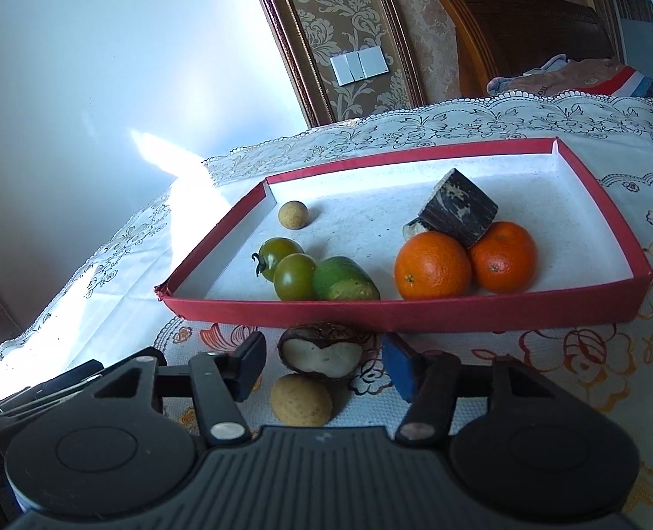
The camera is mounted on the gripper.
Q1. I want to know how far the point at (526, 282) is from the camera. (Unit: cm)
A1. 15 centimeters

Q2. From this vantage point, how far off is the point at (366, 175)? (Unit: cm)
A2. 31 centimeters

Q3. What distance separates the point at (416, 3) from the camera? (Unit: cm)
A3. 82 centimeters

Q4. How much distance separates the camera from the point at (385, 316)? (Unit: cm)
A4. 16 centimeters

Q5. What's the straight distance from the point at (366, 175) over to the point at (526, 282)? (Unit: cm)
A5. 20 centimeters

